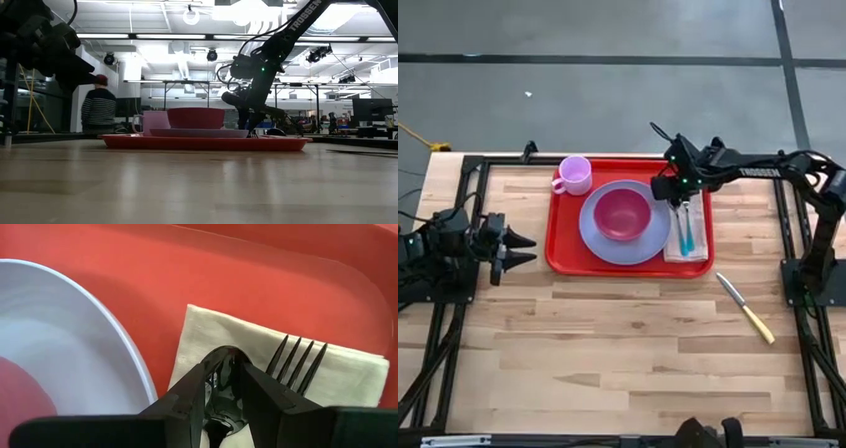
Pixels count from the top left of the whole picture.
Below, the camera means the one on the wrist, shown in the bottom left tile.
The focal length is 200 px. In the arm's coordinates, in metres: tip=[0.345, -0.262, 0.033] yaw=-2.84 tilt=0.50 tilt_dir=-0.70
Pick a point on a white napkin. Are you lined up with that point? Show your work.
White napkin: at (205, 342)
Spot straight below the gripper: (220, 371)
Error right in the image: about -0.012 m
Error up in the image: about 0.015 m
Image right, in the arm's axes = (cos(yaw), sin(yaw)) = (cos(-2.84), sin(-2.84)) = (-0.955, -0.297)
Image up, in the arm's axes = (-sin(yaw), cos(yaw)) = (0.297, -0.955)
Move = error right * image right + error up * image up = -0.012 * (-0.955, -0.297) + 0.015 * (0.297, -0.955) = (0.016, -0.011) m
Target = tip + move = (0.345, -0.262) + (0.016, -0.011) = (0.361, -0.273) m
Length of the move = sqrt(0.016^2 + (-0.011)^2) = 0.019 m
Lined up (within 0.02 m)? 0.019 < 0.02, so yes
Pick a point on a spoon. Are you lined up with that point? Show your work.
Spoon: at (219, 395)
Spot straight below the gripper: (220, 371)
Error right in the image: about -0.001 m
Error up in the image: about -0.014 m
Image right, in the arm's axes = (cos(yaw), sin(yaw)) = (cos(-2.84), sin(-2.84)) = (-0.955, -0.297)
Image up, in the arm's axes = (-sin(yaw), cos(yaw)) = (0.297, -0.955)
Move = error right * image right + error up * image up = -0.001 * (-0.955, -0.297) + (-0.014) * (0.297, -0.955) = (-0.003, 0.014) m
Target = tip + move = (0.345, -0.262) + (-0.003, 0.014) = (0.342, -0.248) m
Length of the move = sqrt((-0.003)^2 + 0.014^2) = 0.014 m
Lined up (within 0.02 m)? 0.014 < 0.02, so yes
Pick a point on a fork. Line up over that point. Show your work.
Fork: at (303, 362)
Spot straight below the gripper: (220, 371)
Error right in the image: about 0.044 m
Error up in the image: about 0.004 m
Image right, in the arm's axes = (cos(yaw), sin(yaw)) = (cos(-2.84), sin(-2.84)) = (-0.955, -0.297)
Image up, in the arm's axes = (-sin(yaw), cos(yaw)) = (0.297, -0.955)
Move = error right * image right + error up * image up = 0.044 * (-0.955, -0.297) + 0.004 * (0.297, -0.955) = (-0.041, -0.017) m
Target = tip + move = (0.345, -0.262) + (-0.041, -0.017) = (0.304, -0.279) m
Length of the move = sqrt((-0.041)^2 + (-0.017)^2) = 0.044 m
Lined up to begin with (within 0.02 m)? 0.044 >= 0.02, so no
